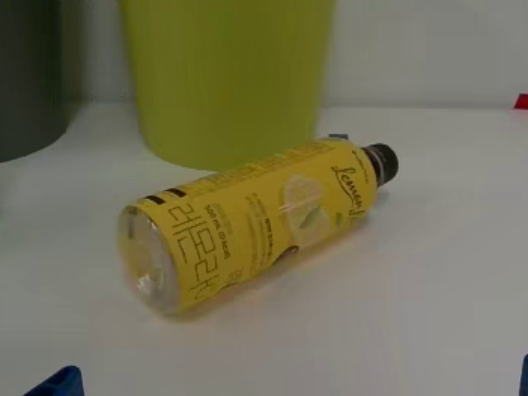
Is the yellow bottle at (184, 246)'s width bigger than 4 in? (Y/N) N
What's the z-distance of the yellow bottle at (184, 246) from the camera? 11.6 in
